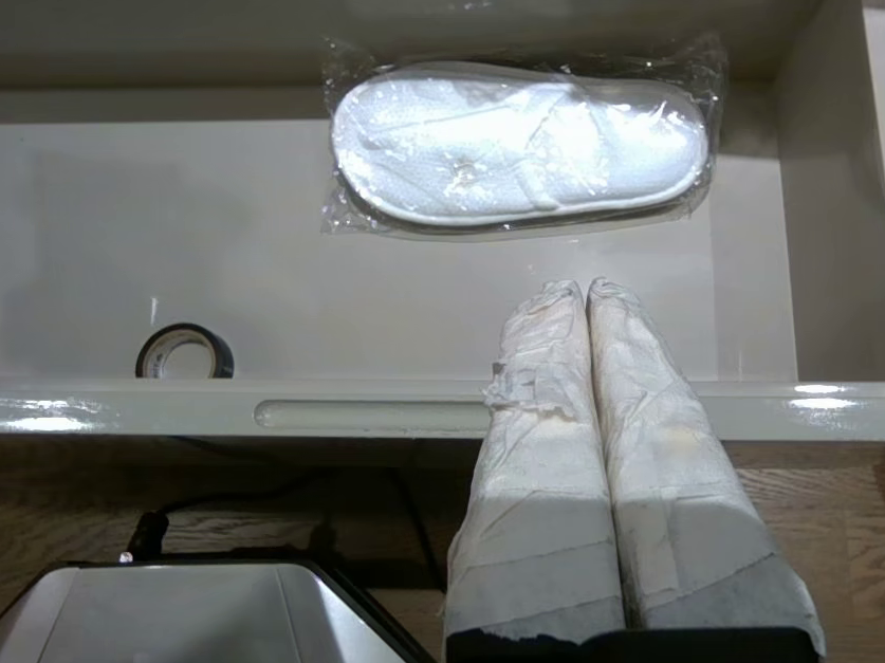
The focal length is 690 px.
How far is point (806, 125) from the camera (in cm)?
48.0
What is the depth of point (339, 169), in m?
0.505
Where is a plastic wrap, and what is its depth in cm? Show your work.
Pixel: (496, 143)
Opposite edges: (331, 141), (717, 133)
Apparent size = sqrt((717 - 331)^2 + (141 - 133)^2) = 386 px
Physical size ≈ 28.5 cm
Depth = focal length * physical size / apparent size = 690 * 28.5 / 386 = 50.9 cm
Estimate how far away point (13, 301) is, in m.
0.507
